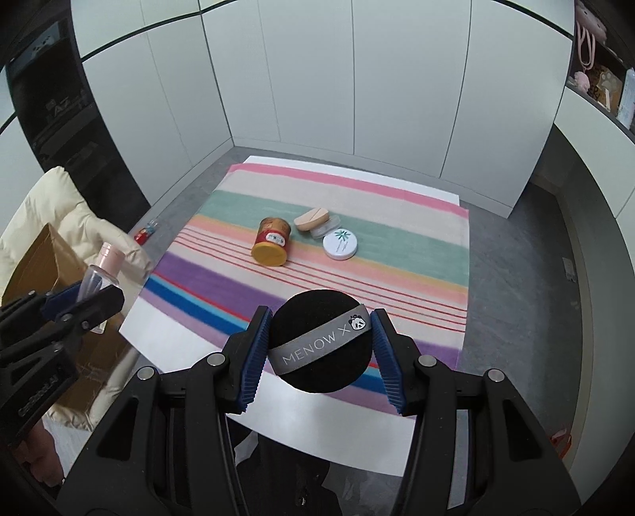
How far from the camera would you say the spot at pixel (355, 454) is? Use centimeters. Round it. 23
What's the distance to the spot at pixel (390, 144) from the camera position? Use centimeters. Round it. 109
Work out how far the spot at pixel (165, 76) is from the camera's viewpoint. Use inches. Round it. 34
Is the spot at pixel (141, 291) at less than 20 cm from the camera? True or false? false
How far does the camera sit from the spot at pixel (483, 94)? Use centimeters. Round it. 66
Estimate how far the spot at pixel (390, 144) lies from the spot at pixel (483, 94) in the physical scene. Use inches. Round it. 21
